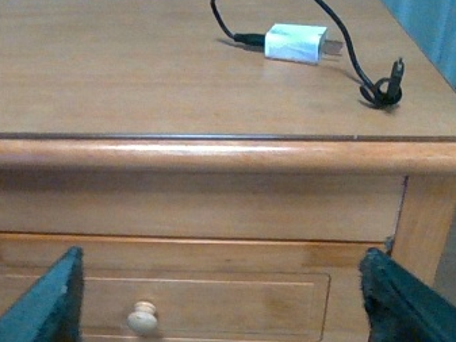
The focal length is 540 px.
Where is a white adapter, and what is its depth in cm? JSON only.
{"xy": [291, 42], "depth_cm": 44.9}
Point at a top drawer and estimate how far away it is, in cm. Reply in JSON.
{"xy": [173, 204], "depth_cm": 38.2}
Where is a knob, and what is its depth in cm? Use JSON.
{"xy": [144, 316], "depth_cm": 42.5}
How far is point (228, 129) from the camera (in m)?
0.360
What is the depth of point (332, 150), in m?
0.341
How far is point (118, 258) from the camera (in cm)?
41.6
